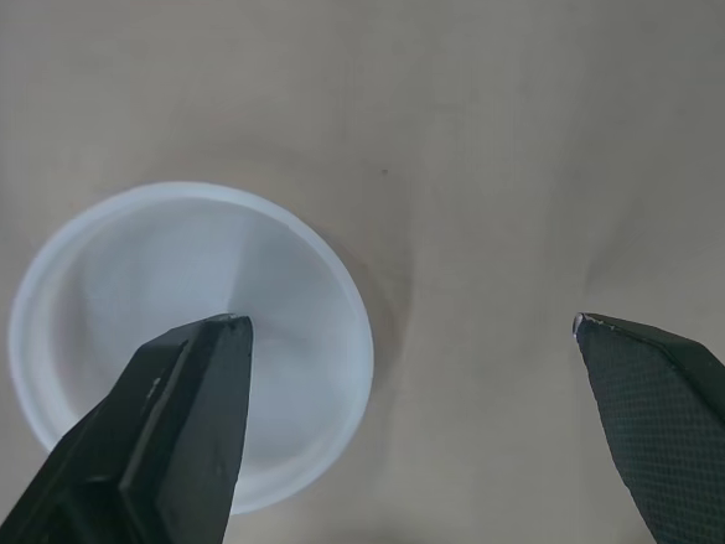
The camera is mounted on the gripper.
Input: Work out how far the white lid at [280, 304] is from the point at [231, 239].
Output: Approx. 1.6cm
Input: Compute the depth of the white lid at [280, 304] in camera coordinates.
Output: Approx. 9.9cm
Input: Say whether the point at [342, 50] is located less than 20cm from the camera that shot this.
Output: Yes
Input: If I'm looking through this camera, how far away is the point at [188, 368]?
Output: Approx. 6.8cm
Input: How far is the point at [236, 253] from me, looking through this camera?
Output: Approx. 9.5cm
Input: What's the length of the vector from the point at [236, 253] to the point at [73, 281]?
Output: Approx. 3.4cm
